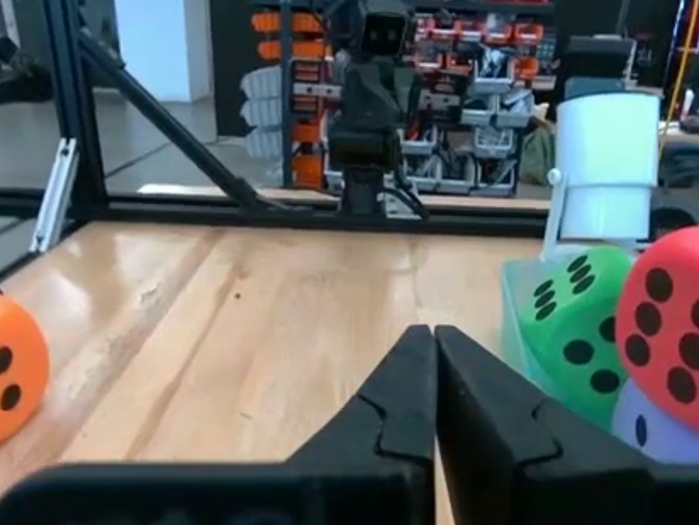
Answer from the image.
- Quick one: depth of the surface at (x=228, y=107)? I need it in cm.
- approximately 394.0 cm
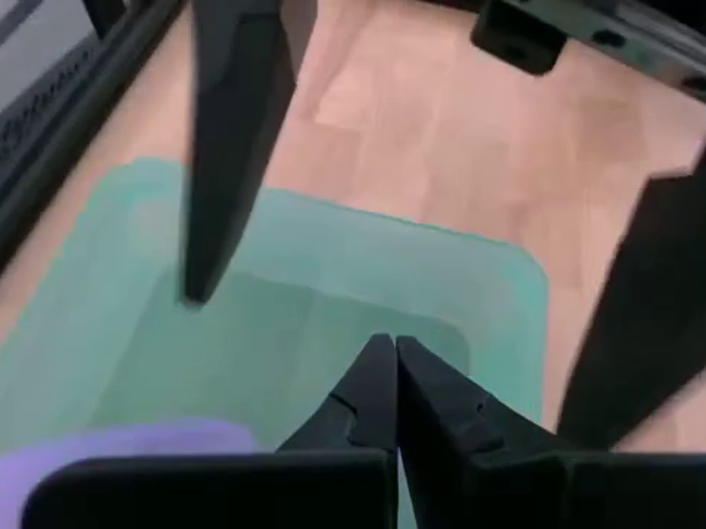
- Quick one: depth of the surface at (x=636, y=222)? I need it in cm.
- approximately 11.4 cm
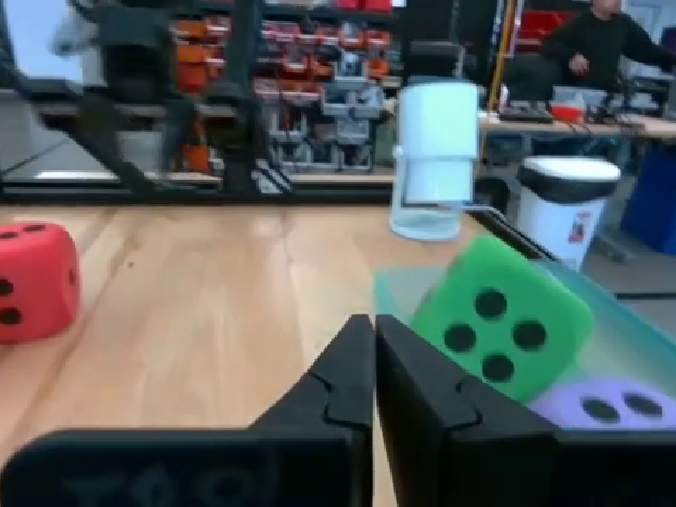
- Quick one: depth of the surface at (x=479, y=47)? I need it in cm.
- approximately 373.1 cm
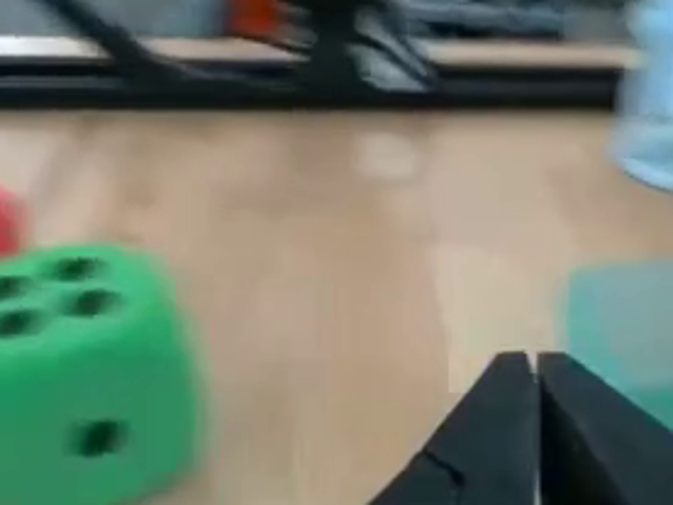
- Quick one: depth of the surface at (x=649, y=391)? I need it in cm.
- approximately 35.5 cm
